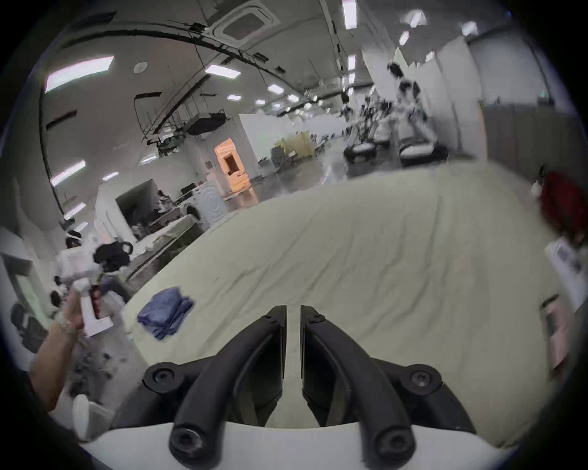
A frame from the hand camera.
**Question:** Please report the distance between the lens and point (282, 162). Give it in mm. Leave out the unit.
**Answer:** 6658

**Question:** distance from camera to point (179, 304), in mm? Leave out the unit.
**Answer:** 436

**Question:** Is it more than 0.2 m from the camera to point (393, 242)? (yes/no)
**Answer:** yes

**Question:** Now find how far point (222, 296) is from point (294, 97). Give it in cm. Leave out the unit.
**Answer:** 852

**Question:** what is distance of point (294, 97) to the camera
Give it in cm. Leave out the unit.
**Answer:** 616

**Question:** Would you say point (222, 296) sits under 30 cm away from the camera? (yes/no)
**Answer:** no

